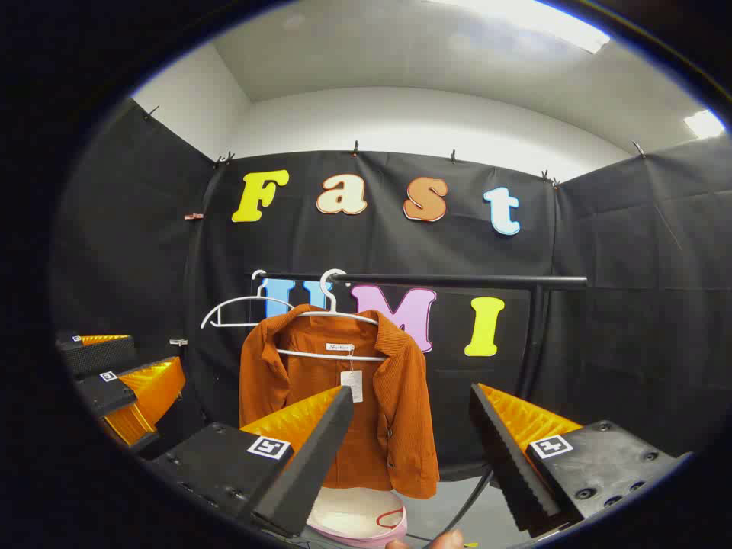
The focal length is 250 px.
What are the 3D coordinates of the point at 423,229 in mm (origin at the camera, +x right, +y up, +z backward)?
(244, 224, -1019)

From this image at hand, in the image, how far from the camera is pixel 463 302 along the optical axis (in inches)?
37.66

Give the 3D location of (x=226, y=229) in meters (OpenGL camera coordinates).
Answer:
(-0.690, 0.242, -1.031)

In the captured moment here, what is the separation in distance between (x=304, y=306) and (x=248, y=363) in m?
0.176

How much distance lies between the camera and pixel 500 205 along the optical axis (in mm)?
1015

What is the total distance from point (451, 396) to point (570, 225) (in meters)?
1.141

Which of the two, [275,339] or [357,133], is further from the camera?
[357,133]

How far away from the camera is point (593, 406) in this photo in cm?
50.3

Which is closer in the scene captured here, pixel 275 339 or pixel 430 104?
pixel 275 339

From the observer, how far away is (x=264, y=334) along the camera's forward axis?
1.335 feet

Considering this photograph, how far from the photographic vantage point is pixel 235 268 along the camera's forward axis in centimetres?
102.3

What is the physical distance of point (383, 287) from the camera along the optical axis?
97.8 centimetres

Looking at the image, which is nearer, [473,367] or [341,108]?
[473,367]

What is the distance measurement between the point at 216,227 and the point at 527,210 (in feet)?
5.095

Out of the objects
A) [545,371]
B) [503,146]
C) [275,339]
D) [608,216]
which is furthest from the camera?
[503,146]

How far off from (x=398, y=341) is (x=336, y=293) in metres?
0.578

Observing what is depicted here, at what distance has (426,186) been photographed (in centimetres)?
104.9

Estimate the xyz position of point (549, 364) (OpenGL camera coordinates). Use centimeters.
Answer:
(84.1, -48.6, -83.7)

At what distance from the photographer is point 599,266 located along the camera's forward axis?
679 mm

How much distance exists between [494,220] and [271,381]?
1.112 m

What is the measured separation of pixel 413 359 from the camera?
0.435 metres

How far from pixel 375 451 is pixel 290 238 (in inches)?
37.14

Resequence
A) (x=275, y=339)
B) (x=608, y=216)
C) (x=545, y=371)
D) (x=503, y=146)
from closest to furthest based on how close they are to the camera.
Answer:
(x=275, y=339), (x=608, y=216), (x=545, y=371), (x=503, y=146)
